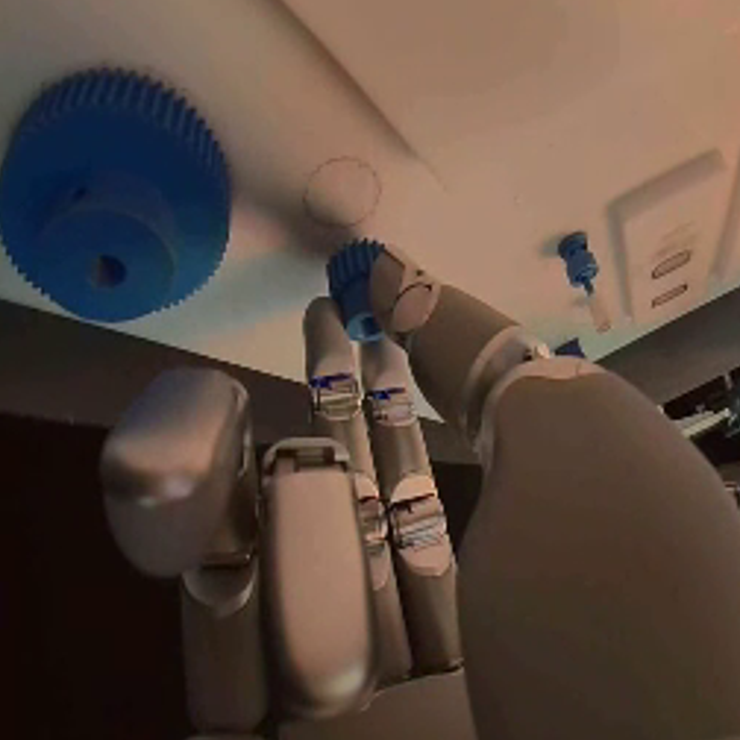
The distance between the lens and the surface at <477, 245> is 147 mm.
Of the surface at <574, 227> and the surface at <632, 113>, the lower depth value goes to the surface at <632, 113>.
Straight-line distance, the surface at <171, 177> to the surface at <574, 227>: 143 mm.
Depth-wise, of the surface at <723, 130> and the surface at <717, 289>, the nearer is the surface at <723, 130>.
